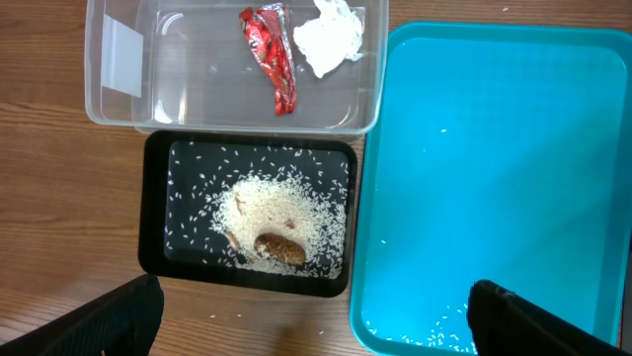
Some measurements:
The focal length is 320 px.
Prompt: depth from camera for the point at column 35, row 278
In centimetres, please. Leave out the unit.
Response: 47.3

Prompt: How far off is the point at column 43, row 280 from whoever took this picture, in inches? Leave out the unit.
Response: 18.5

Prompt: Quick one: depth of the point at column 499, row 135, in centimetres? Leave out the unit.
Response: 38.6

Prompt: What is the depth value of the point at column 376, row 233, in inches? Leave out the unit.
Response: 16.1

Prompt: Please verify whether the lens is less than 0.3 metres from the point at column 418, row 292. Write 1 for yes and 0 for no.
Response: 0

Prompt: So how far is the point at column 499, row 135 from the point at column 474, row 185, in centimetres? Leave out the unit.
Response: 6.6

